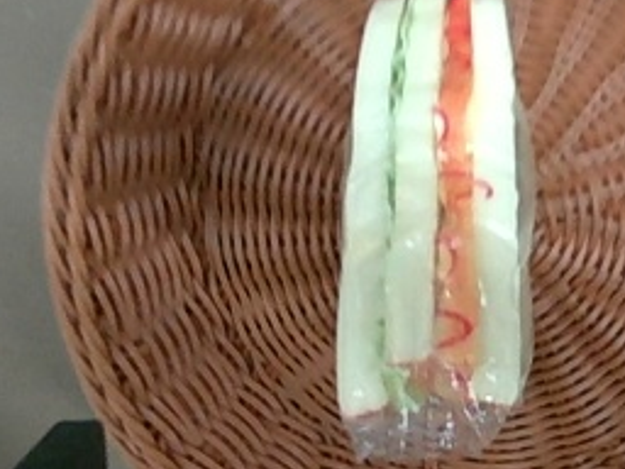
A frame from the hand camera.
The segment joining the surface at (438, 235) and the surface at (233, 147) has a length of 13 centimeters.
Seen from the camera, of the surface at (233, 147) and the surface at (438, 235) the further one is the surface at (233, 147).
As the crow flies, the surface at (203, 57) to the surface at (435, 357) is 16 centimeters.
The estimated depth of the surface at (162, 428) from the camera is 35 centimeters.
